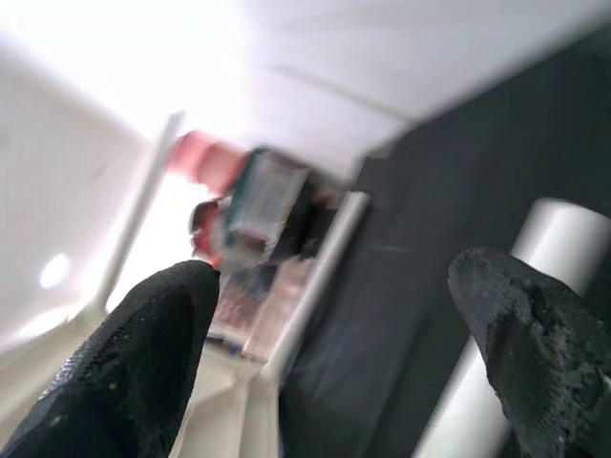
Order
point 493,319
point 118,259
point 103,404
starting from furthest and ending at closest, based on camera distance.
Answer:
point 118,259 > point 493,319 > point 103,404

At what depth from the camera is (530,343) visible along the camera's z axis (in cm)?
7.0

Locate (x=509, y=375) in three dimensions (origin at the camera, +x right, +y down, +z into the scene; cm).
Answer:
(4.0, 3.0, 7.7)

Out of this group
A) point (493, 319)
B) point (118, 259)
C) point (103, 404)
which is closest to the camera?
point (103, 404)

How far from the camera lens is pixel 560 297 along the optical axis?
0.224 ft

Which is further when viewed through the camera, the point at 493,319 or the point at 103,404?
the point at 493,319

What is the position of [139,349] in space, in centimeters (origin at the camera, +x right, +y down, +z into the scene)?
(-2.8, 2.1, 6.6)

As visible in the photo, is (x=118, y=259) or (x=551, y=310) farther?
(x=118, y=259)

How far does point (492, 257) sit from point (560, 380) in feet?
0.108

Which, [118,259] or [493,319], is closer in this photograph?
[493,319]

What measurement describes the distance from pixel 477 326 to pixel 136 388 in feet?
0.237

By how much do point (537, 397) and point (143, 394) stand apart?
2.73 inches

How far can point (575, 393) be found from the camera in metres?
0.060

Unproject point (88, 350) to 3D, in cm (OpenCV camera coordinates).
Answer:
(-3.5, 2.0, 6.3)

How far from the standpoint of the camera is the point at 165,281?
8.1cm

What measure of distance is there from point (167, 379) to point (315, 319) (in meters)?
0.792

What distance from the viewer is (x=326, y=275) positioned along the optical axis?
84.0cm

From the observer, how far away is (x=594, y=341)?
0.198 feet

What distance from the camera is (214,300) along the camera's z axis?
0.093 meters

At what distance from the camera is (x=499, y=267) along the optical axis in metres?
0.083

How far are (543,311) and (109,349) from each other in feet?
0.243

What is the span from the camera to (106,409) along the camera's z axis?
60 mm

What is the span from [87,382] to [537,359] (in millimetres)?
75
